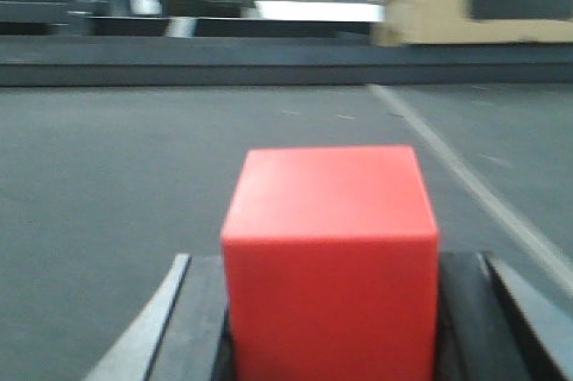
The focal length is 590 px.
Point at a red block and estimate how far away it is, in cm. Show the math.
Position in the image: (331, 235)
Edges: (227, 275), (437, 271)
Span in pixels = √((437 − 227)² + (275 − 271)²) = 210 px
Real span ≈ 3.5 cm
Depth = focal length × real span / span in pixels = 590 × 3.5 / 210 = 9.8 cm
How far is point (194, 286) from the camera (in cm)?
10.0
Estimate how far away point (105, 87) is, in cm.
110.2
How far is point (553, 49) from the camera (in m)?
1.213
